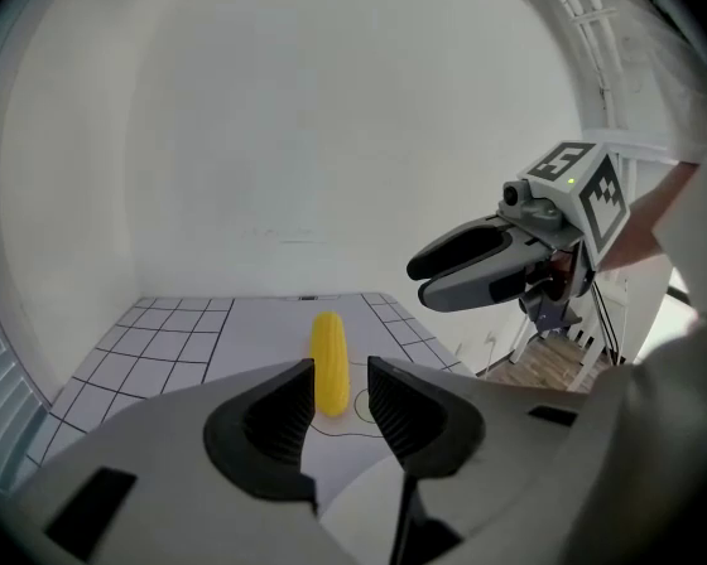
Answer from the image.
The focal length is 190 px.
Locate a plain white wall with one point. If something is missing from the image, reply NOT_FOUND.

(312,138)

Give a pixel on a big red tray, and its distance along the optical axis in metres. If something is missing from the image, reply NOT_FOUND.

NOT_FOUND

